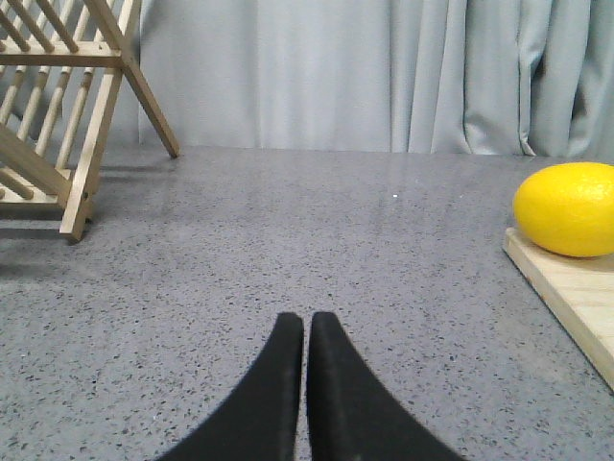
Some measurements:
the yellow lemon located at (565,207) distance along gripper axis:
7.6 inches.
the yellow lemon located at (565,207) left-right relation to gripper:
Right.
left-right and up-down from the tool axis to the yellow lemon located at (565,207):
Right by 6.8 inches and down by 1.4 inches.
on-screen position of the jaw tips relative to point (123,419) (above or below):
Above.
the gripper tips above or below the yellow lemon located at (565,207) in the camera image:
Below.
